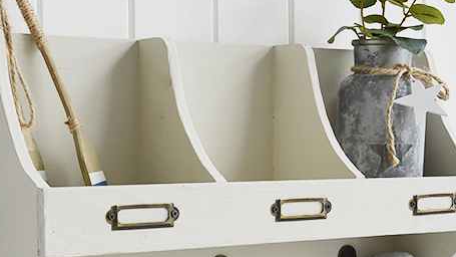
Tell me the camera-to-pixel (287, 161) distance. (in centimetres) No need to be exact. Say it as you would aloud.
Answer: one hundred thirty-five centimetres
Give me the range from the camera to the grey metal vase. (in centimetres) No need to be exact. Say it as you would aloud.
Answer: one hundred thirty-two centimetres
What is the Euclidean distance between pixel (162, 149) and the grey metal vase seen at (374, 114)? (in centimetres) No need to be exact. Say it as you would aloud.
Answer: twenty-one centimetres
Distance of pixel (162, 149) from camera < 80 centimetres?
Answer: no
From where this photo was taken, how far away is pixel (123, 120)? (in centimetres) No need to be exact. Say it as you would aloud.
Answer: one hundred twenty-eight centimetres
